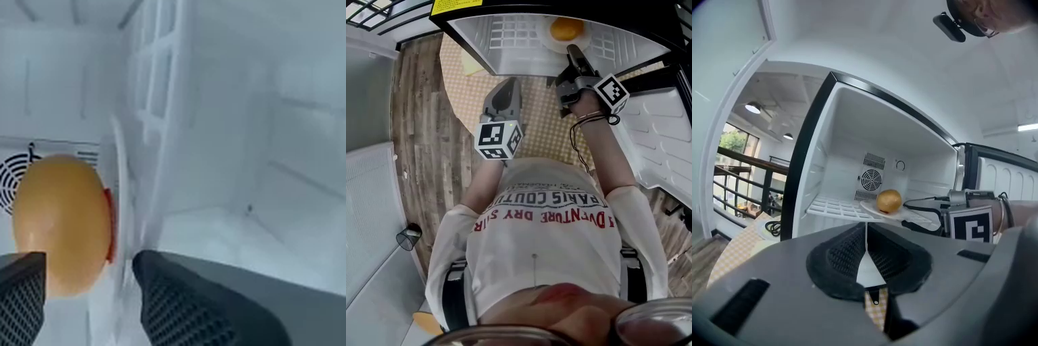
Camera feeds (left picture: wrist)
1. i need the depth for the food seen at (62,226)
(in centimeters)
~12.7 cm
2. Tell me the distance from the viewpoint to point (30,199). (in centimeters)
~12.3 cm
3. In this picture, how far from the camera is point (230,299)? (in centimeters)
~8.0 cm
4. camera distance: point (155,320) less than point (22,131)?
yes
